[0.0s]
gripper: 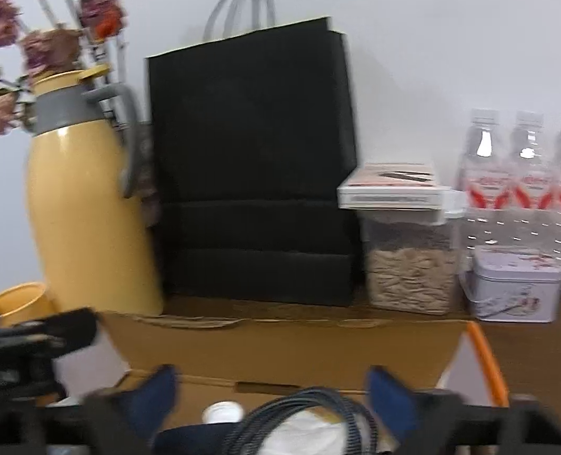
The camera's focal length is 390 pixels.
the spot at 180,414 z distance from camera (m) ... 0.293
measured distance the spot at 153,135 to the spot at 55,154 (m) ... 0.150
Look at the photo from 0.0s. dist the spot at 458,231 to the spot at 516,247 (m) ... 0.125
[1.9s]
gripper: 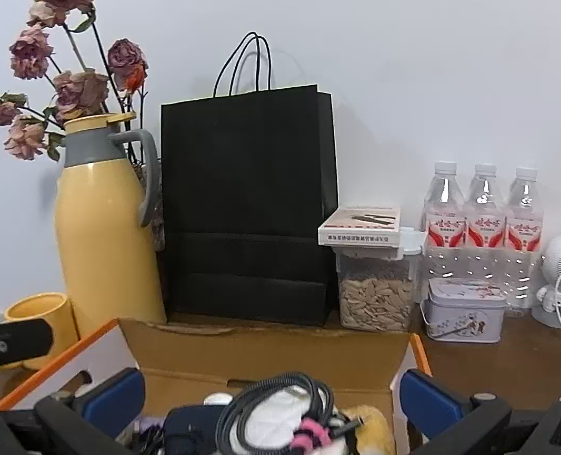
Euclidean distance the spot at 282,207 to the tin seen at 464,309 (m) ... 0.277
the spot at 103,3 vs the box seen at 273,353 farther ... spot at 103,3
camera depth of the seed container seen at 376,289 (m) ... 0.495
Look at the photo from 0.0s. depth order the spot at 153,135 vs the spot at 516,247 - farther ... spot at 153,135
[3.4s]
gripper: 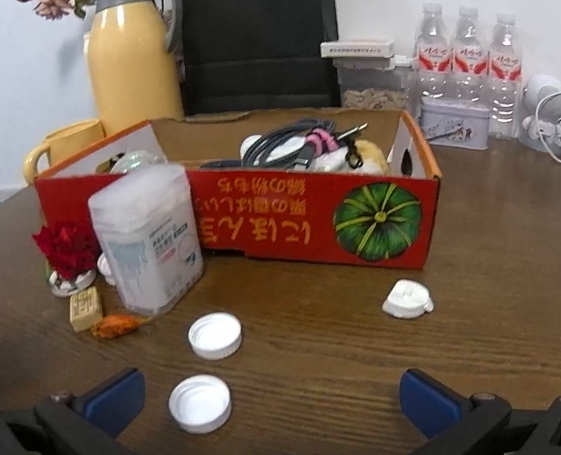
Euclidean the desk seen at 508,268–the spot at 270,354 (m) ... 0.197
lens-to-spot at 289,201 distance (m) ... 0.262
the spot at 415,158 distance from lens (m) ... 0.318
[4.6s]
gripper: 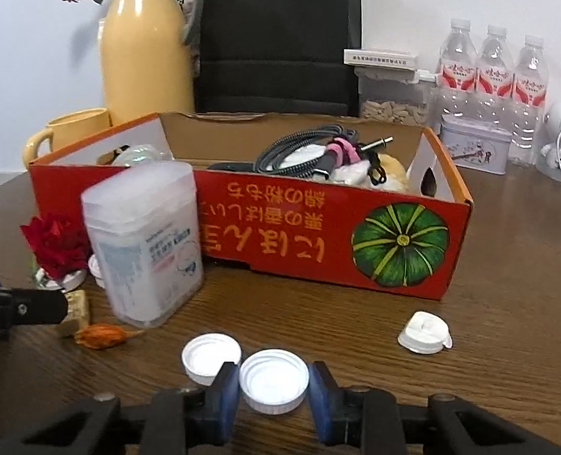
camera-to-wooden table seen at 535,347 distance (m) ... 0.201
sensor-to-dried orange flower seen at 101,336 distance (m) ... 0.198
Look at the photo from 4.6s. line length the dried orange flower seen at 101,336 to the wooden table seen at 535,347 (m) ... 0.265
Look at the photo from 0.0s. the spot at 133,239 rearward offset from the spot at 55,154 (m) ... 0.056
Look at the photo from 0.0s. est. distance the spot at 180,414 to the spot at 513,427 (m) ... 0.288
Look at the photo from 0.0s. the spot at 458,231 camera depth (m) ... 0.375
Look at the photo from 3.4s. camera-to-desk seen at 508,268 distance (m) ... 0.267
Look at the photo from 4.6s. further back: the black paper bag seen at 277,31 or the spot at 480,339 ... black paper bag seen at 277,31
